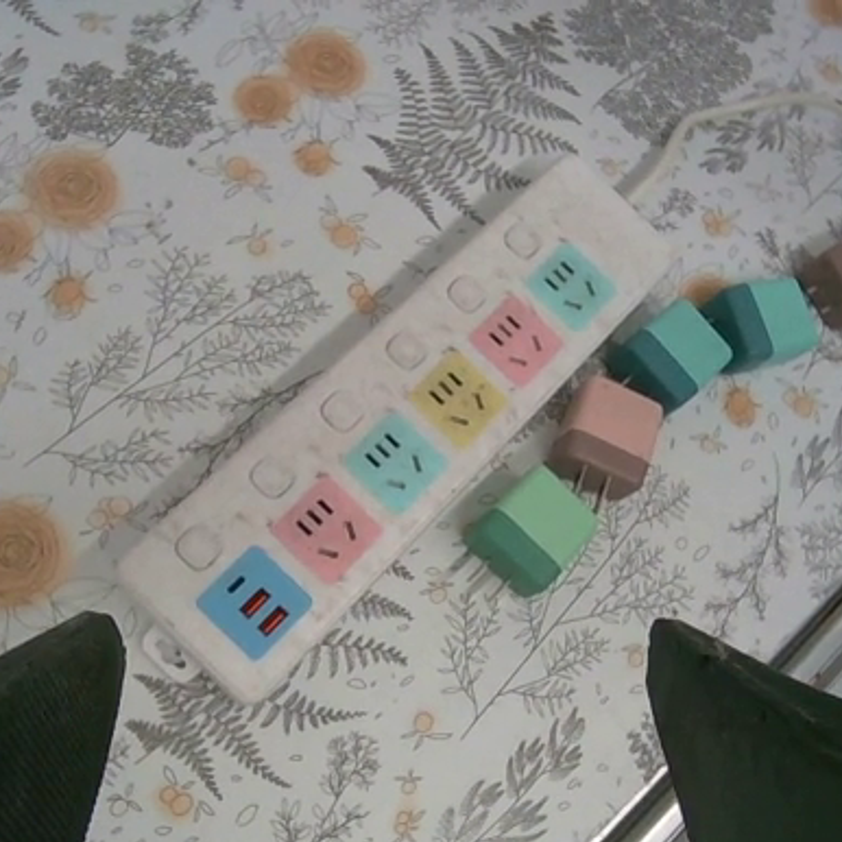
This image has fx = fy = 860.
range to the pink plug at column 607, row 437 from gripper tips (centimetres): 27.0
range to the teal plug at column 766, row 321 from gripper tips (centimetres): 35.9
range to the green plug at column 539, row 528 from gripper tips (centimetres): 23.6
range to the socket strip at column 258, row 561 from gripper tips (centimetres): 19.9
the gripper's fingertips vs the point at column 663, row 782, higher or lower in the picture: higher
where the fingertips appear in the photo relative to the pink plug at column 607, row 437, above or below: below
